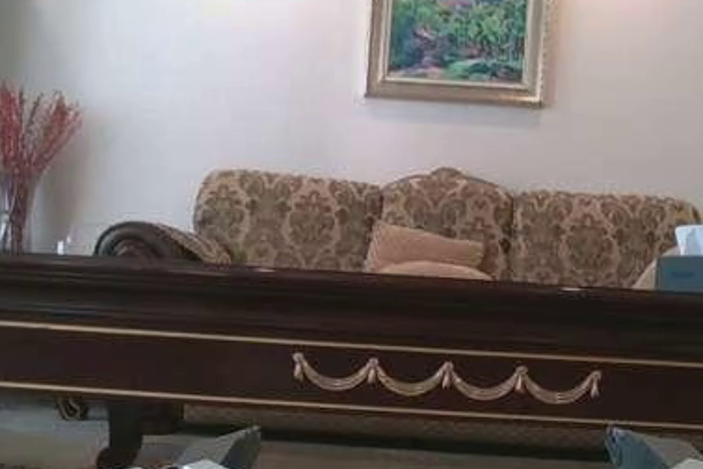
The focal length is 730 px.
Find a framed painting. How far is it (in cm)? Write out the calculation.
Pixel: (460, 30)
Endpoints: (371, 24), (548, 35)
Size in pixels = sqrt((548 - 371)**2 + (35 - 24)**2) = 177 px
Physical size ~ 79.6 cm
Depth = focal length * physical size / size in pixels = 730 * 79.6 / 177 = 328.3 cm
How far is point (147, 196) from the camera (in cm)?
328.3
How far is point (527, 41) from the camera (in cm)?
327.4
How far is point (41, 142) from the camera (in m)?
3.20
